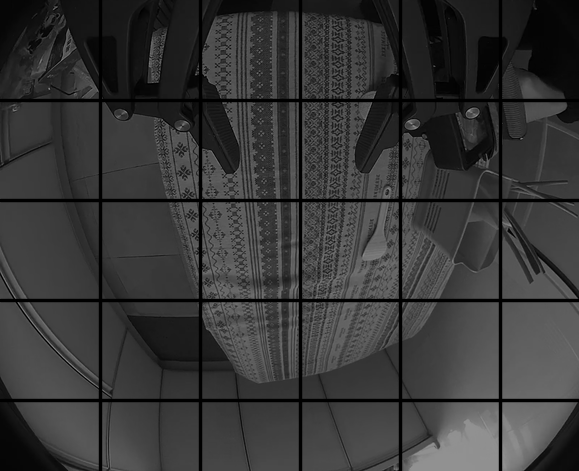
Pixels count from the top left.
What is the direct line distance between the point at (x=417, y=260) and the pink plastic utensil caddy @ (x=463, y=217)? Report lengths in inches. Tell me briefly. Around 8 inches.
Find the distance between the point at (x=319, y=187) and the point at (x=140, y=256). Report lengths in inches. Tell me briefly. My estimate is 26 inches.
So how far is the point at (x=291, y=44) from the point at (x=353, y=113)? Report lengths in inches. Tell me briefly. Roughly 5 inches.
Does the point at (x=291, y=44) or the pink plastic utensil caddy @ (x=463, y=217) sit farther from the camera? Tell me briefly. The pink plastic utensil caddy @ (x=463, y=217).
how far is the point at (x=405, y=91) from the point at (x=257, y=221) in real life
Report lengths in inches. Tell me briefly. Looks like 10 inches.
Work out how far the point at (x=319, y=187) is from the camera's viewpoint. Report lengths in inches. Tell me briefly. It's 11 inches away.
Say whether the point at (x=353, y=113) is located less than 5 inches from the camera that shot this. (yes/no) no
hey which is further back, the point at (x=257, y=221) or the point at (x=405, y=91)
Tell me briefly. The point at (x=257, y=221) is farther.
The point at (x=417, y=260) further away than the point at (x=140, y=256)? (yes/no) no
